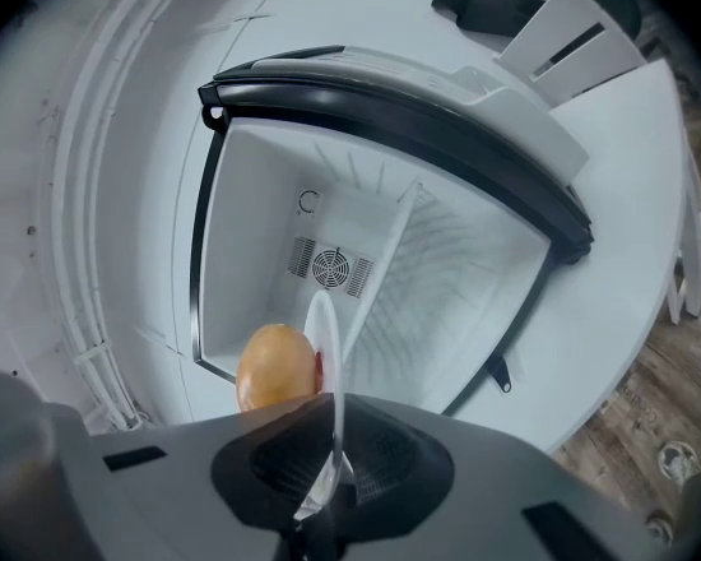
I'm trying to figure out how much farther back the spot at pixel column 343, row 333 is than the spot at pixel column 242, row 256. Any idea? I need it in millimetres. 153 millimetres
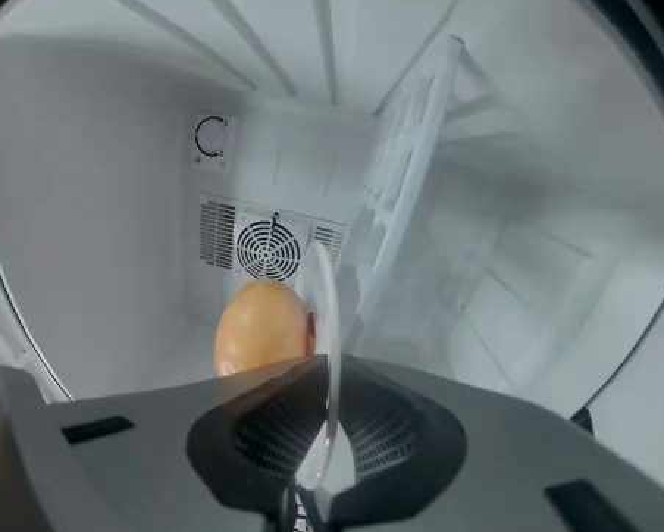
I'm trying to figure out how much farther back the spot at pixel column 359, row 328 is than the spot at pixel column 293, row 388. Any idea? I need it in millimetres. 25 millimetres
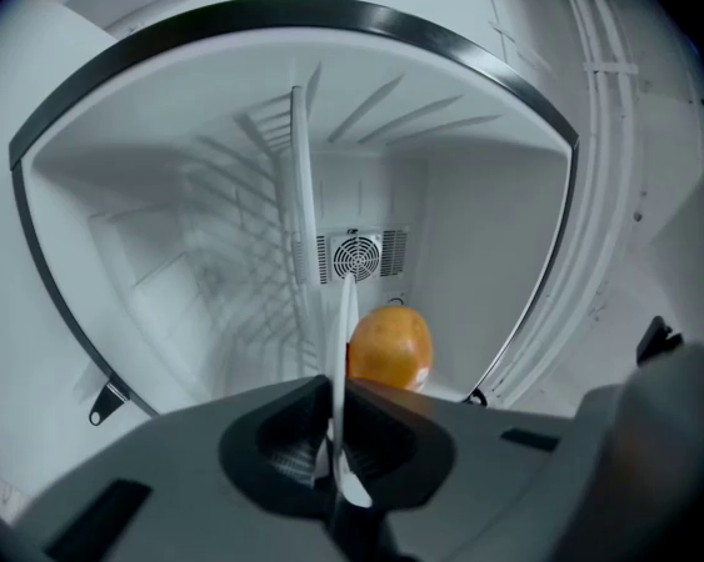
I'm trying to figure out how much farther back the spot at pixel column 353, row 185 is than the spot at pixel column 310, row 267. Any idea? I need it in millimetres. 135 millimetres
